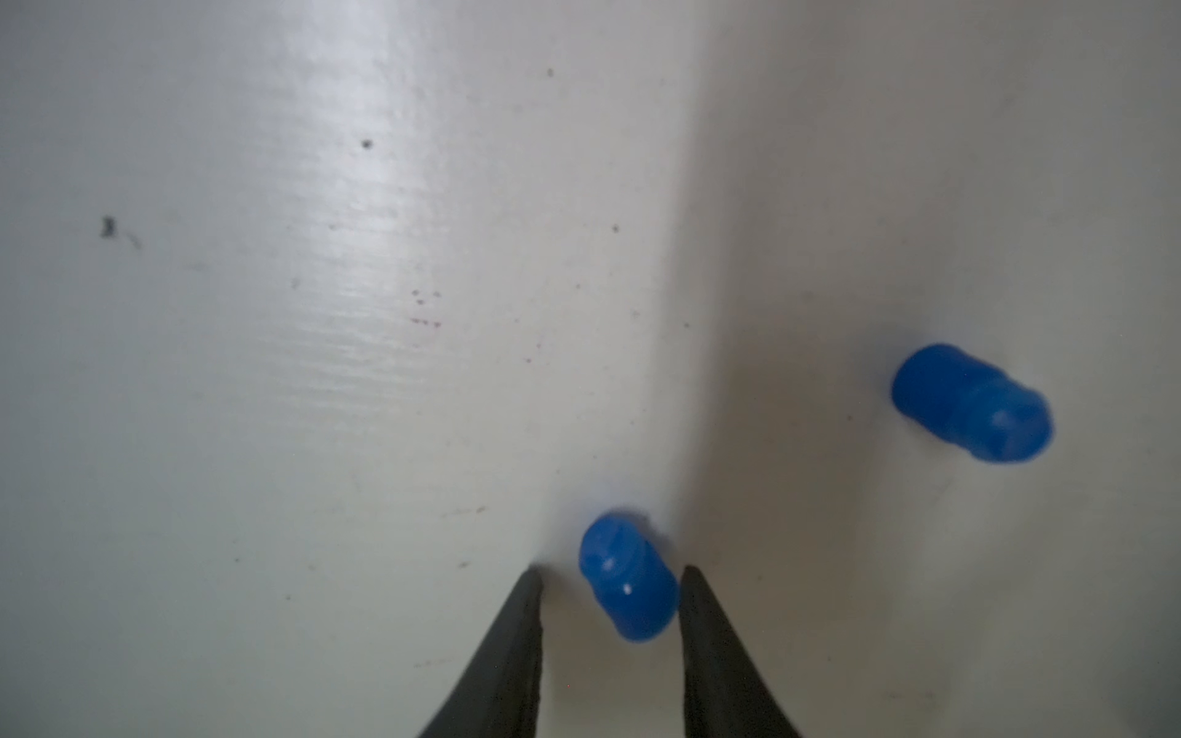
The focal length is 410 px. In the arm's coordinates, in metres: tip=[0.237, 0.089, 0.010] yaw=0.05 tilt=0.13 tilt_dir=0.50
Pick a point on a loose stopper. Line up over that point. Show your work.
Loose stopper: at (629, 582)
Where the gripper would land: (600, 575)
Error right in the image ≈ 0.004 m
Error up in the image ≈ 0.020 m
Image right, in the arm's axes = (cos(yaw), sin(yaw)) = (cos(0.05), sin(0.05)) = (0.999, 0.050)
Image up, in the arm's axes = (-sin(yaw), cos(yaw)) = (-0.050, 0.999)
Move = error right · image right + error up · image up = 0.004 · (0.999, 0.050) + 0.020 · (-0.050, 0.999) = (0.003, 0.020) m
New position = tip + move = (0.237, 0.089) + (0.003, 0.020) = (0.240, 0.109) m
Length of the move = √(0.003² + 0.020²) = 0.02022 m
Lined up already (within 0.02 m)? 0.02022 ≥ 0.02, so no
